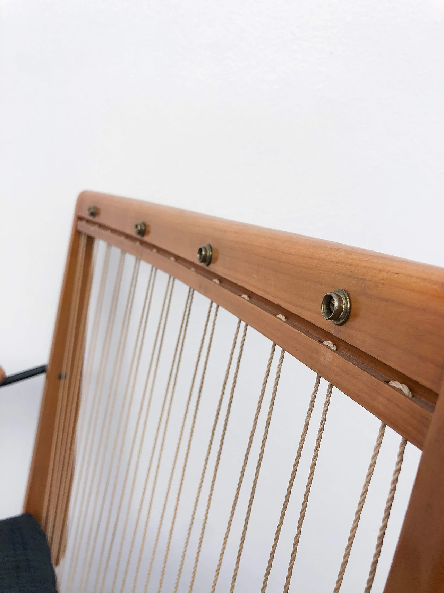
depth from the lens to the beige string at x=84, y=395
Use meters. 1.035 meters
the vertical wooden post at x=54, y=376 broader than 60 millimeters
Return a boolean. false
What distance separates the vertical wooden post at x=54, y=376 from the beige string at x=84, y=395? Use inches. 2.4 inches
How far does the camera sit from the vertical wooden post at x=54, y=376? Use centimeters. 99.0 centimeters
